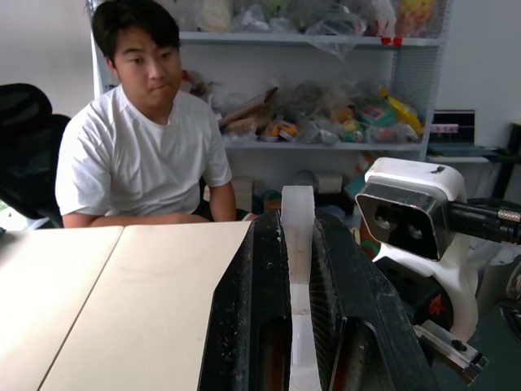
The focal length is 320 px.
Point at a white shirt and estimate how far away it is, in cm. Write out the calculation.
Pixel: (125, 164)
Endpoints: (60, 151), (225, 151)
Span in pixels = 225 - 60 = 165 px
True span ≈ 48.8 cm
Depth = focal length × true span / span in pixels = 320 × 48.8 / 165 = 94.6 cm
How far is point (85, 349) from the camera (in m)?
0.358
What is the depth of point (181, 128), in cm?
95.3
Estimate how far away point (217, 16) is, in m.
1.337
